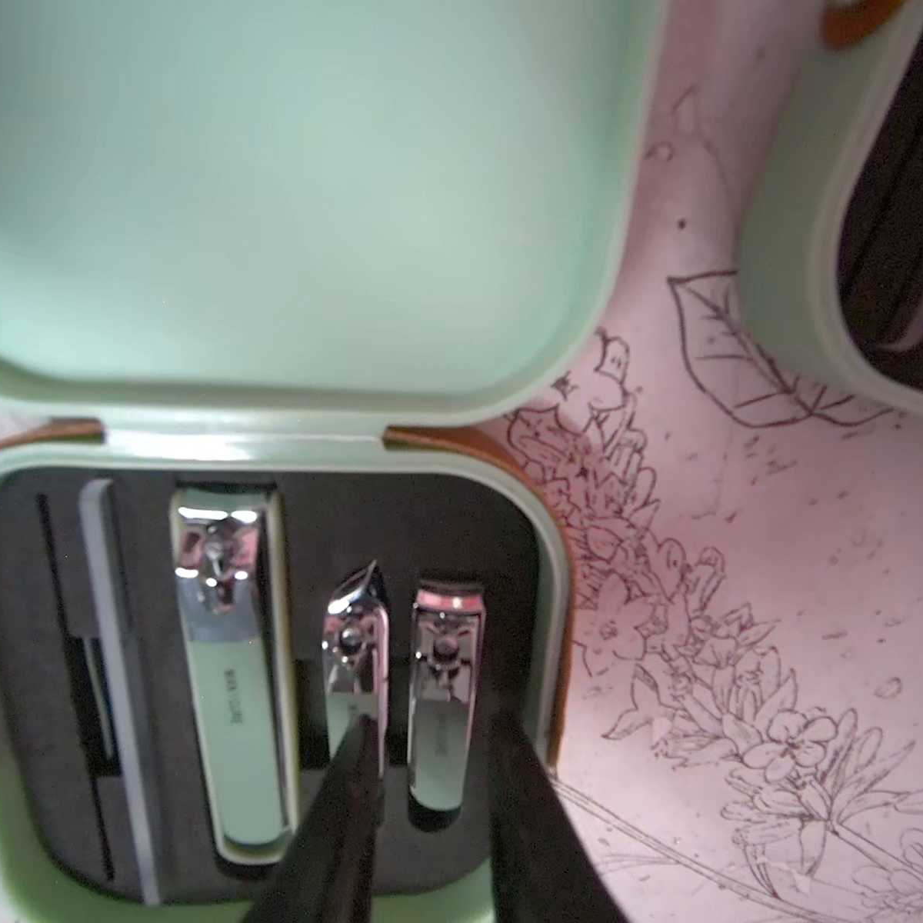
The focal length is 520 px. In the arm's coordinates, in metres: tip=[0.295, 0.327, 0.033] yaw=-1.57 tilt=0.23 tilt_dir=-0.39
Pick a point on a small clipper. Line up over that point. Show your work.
Small clipper: pixel (441, 702)
Where the gripper would land: (433, 712)
Offset right in the image ≈ 0.002 m
Offset up in the image ≈ 0.002 m
Image right, in the arm's axes = (cos(yaw), sin(yaw)) = (cos(-1.57), sin(-1.57)) = (0.001, -1.000)
Image up, in the arm's axes = (-sin(yaw), cos(yaw)) = (1.000, 0.001)
Move = offset right × image right + offset up × image up = 0.002 × (0.001, -1.000) + 0.002 × (1.000, 0.001) = (0.002, -0.002) m
Goal = tip + move = (0.295, 0.327) + (0.002, -0.002) = (0.297, 0.325) m
Distance to move = √(0.002² + (-0.002)²) = 0.003 m
Lined up to begin with (within 0.02 m)? 0.003 < 0.02, so yes
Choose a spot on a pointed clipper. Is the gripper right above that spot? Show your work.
Pointed clipper: pixel (354, 631)
Where the gripper would land: (433, 712)
Offset right in the image ≈ -0.015 m
Offset up in the image ≈ 0.018 m
Image right, in the arm's axes = (cos(yaw), sin(yaw)) = (cos(-1.57), sin(-1.57)) = (0.001, -1.000)
Image up, in the arm's axes = (-sin(yaw), cos(yaw)) = (1.000, 0.001)
Move = offset right × image right + offset up × image up = -0.015 × (0.001, -1.000) + 0.018 × (1.000, 0.001) = (0.018, 0.015) m
Goal = tip + move = (0.295, 0.327) + (0.018, 0.015) = (0.313, 0.342) m
Distance to move = √(0.018² + 0.015²) = 0.023 m
Lined up (within 0.02 m)? 0.023 ≥ 0.02, so no
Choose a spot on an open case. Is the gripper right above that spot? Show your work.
Open case: pixel (218, 201)
Where the gripper would land: (433, 712)
Offset right in the image ≈ -0.033 m
Offset up in the image ≈ 0.087 m
Image right, in the arm's axes = (cos(yaw), sin(yaw)) = (cos(-1.57), sin(-1.57)) = (0.001, -1.000)
Image up, in the arm's axes = (-sin(yaw), cos(yaw)) = (1.000, 0.001)
Move = offset right × image right + offset up × image up = -0.033 × (0.001, -1.000) + 0.087 × (1.000, 0.001) = (0.087, 0.033) m
Goal = tip + move = (0.295, 0.327) + (0.087, 0.033) = (0.382, 0.360) m
Distance to move = √(0.087² + 0.033²) = 0.093 m
Lined up (within 0.02 m)? 0.093 ≥ 0.02, so no
